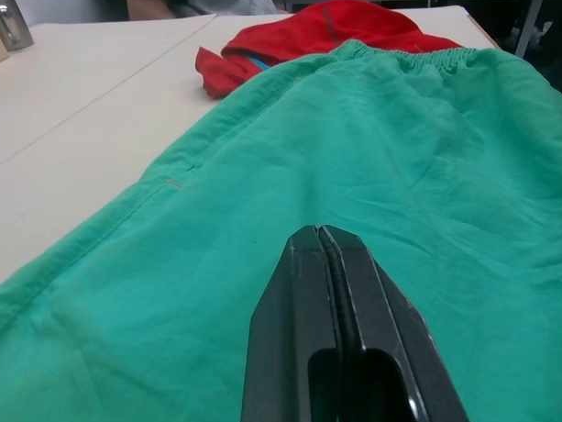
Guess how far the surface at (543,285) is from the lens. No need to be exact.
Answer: 4in
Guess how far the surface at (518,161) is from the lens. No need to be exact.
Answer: 6in
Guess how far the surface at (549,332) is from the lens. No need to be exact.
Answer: 4in
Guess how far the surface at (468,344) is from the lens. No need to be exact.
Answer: 4in
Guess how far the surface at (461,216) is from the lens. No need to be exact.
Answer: 5in
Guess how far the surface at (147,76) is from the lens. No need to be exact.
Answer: 17in
